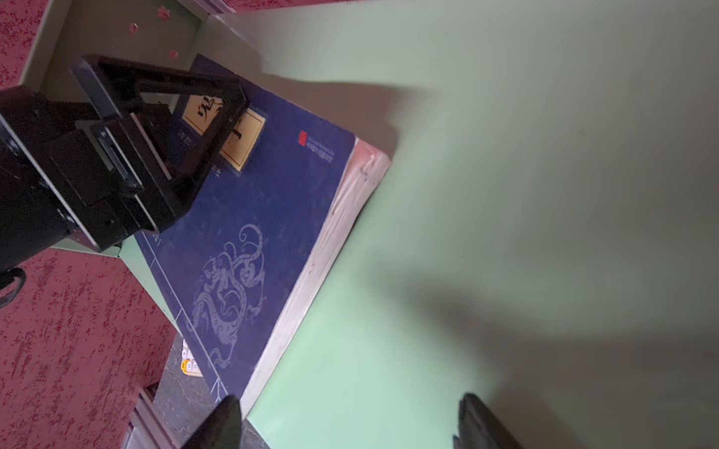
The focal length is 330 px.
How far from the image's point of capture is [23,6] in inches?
17.30

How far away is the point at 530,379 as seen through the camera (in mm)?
100

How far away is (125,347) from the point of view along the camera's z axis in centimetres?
64.0

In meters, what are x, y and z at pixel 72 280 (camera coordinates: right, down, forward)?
(-0.494, 0.090, 0.546)

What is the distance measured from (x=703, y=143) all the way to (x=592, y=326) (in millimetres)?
52

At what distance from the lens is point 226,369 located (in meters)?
0.15

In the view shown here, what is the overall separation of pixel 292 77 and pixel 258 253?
0.324ft

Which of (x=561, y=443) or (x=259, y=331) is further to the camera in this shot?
(x=259, y=331)

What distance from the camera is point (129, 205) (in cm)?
14.0

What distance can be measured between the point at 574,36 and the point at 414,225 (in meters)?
0.08

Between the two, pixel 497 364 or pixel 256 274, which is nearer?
pixel 497 364

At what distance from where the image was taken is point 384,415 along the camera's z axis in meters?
0.12

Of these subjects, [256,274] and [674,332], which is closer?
[674,332]

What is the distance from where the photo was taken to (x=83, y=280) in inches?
21.99

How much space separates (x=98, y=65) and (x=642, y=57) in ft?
0.59

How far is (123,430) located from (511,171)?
0.90m

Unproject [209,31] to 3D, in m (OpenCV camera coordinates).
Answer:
(-0.118, -0.141, 0.257)

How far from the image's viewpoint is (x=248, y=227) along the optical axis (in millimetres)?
161

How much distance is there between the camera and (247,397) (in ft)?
0.47

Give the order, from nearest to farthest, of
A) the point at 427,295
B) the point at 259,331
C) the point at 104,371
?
the point at 427,295, the point at 259,331, the point at 104,371

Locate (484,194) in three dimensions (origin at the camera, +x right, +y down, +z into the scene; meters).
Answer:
(0.043, -0.010, 0.119)

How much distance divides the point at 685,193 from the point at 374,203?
94 millimetres

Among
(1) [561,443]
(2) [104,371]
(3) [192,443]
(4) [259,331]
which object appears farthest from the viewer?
(2) [104,371]
